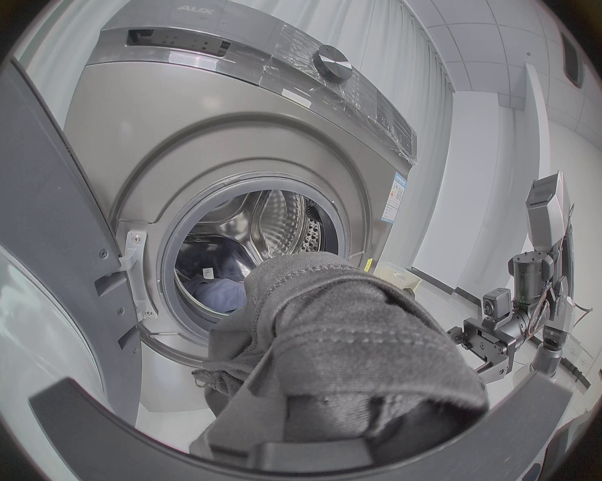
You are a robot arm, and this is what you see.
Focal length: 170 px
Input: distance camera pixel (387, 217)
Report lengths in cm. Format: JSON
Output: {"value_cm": 37.5}
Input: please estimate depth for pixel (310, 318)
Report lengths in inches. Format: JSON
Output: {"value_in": 3.1}
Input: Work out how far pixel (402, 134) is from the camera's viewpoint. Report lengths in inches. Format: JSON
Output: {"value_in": 11.8}
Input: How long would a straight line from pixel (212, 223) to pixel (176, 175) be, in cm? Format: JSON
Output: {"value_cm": 32.3}
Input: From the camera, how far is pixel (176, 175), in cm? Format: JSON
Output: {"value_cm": 15.3}
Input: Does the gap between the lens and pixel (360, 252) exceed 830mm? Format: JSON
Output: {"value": false}
